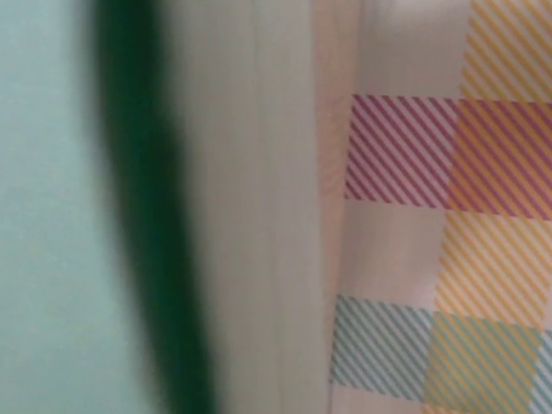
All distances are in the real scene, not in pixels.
> Let me check the distance from pixel column 491, row 120 to pixel column 384, row 181.
0.096 meters
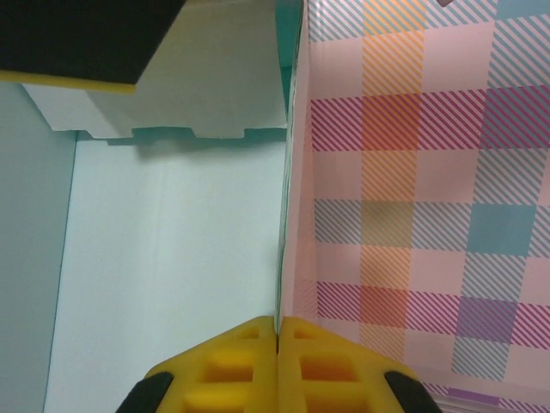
> Let me check the distance from pixel column 439, row 317 to pixel column 508, row 188.
0.266 meters
